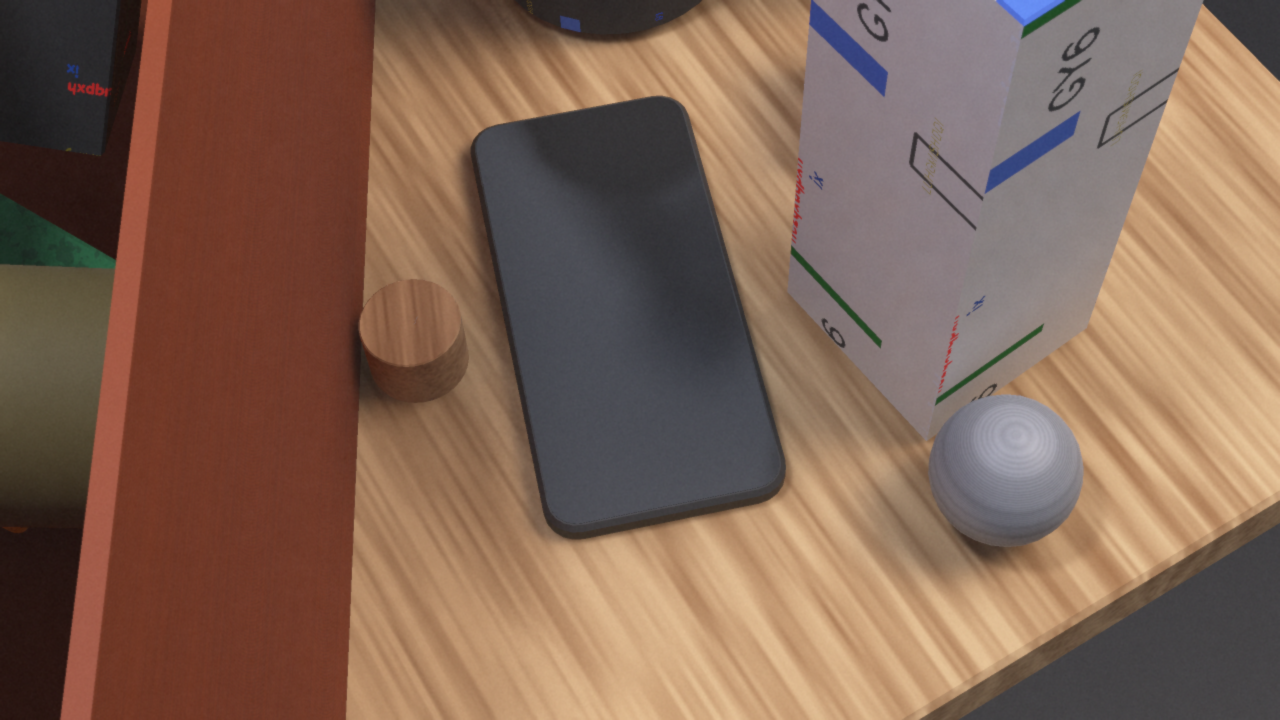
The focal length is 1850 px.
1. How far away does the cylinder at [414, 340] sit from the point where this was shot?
21.4 inches.
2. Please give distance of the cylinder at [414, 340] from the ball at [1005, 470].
6.9 inches.
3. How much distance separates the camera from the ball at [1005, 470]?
19.6 inches.
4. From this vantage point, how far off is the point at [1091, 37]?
16.2 inches.
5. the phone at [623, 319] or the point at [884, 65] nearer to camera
The point at [884, 65].
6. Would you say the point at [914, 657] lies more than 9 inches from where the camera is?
Yep.
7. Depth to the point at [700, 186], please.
23.1 inches.
